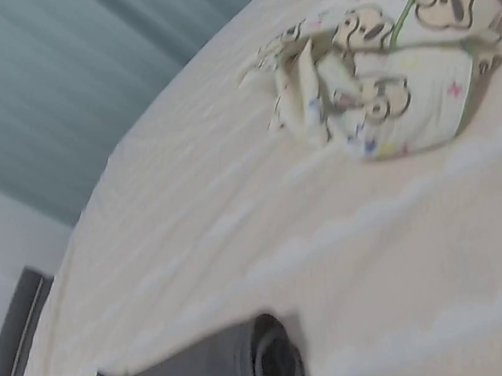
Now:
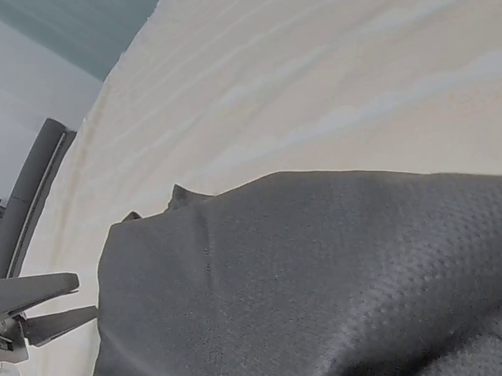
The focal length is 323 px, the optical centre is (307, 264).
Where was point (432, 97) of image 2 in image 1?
[232, 296]
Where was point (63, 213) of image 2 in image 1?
[45, 370]
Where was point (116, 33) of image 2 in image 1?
[77, 184]
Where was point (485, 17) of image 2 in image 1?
[266, 218]
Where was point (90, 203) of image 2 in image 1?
[64, 363]
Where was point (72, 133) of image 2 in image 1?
[48, 282]
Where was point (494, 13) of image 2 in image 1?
[271, 213]
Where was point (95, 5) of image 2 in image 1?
[54, 160]
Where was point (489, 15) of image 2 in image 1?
[268, 216]
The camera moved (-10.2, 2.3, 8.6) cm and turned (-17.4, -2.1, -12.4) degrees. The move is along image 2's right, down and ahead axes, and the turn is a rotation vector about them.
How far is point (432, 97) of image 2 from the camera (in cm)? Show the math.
Same point in image 1: (232, 296)
Lens distortion: too large to triangulate
Depth by eye ≈ 14.0 cm
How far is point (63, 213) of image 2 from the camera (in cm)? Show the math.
Same point in image 1: (45, 370)
Lens distortion: too large to triangulate
Depth by eye ≈ 54.5 cm
